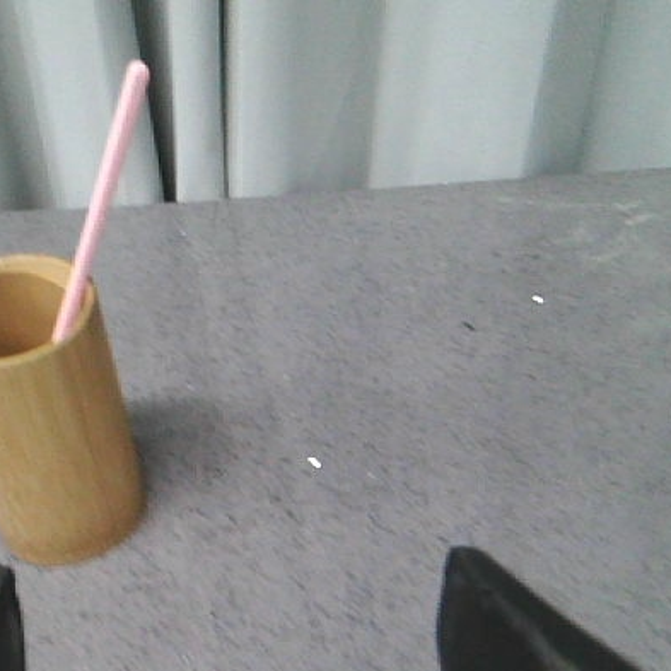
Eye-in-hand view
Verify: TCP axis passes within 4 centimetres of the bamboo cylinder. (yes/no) No
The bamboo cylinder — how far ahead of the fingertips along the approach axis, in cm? Approximately 22.4 centimetres
